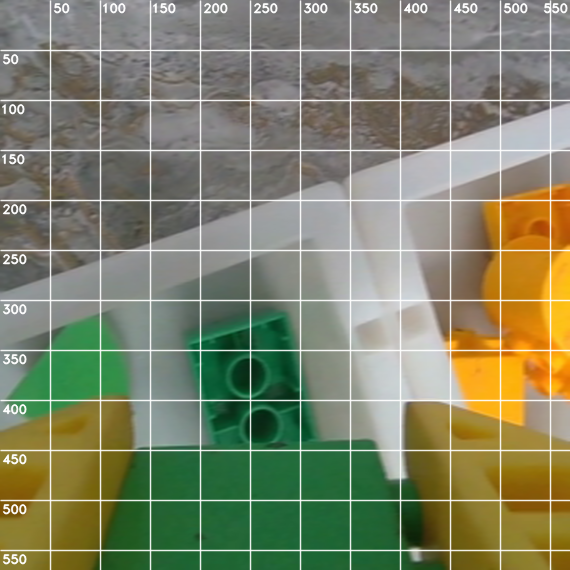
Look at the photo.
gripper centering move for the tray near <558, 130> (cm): 6.9 right, 2.7 up
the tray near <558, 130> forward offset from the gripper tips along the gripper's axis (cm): 6.8
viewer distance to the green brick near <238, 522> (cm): 7.7
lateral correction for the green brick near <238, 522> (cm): 0.4 left
